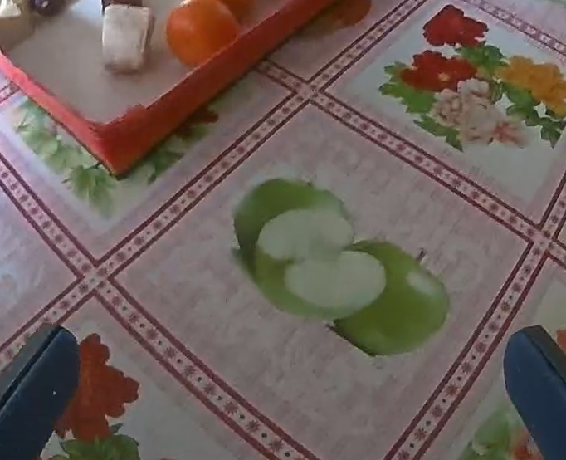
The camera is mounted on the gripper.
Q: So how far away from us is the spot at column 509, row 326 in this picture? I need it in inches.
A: roughly 6.7 inches
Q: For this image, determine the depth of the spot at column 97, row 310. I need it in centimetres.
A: roughly 17.2 centimetres
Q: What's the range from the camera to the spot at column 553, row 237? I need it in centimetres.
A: roughly 18.7 centimetres
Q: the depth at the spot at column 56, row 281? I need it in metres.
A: roughly 0.177 metres
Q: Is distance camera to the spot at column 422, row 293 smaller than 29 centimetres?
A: yes
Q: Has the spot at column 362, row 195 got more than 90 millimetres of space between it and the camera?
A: yes
